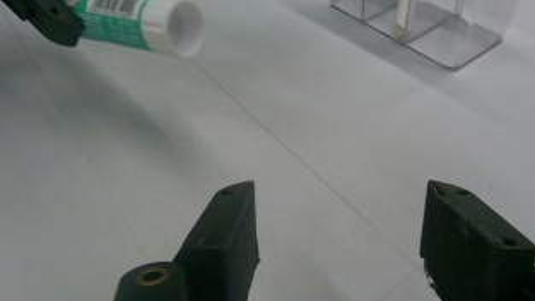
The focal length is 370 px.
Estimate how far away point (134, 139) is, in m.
0.223
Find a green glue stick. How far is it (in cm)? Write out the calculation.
Position in the image: (137, 21)
Edge pixels: (74, 9), (202, 31)
Span in pixels = sqrt((202 - 74)**2 + (31 - 9)**2) = 130 px
True span ~ 6.2 cm
Distance = focal length * true span / span in pixels = 370 * 6.2 / 130 = 17.6 cm
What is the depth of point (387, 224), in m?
0.177
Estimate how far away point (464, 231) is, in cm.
8.0
